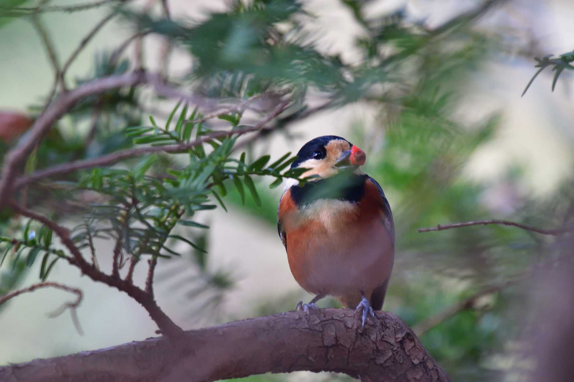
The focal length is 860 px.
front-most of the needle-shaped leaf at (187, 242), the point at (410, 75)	the point at (410, 75)
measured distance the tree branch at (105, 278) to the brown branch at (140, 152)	2.5 inches
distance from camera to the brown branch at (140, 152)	16.3 inches
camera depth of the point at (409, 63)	14.5 inches
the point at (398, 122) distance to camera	15.1 inches
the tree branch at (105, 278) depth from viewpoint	16.4 inches
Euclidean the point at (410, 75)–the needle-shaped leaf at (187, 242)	5.7 inches
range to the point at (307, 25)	16.7 inches
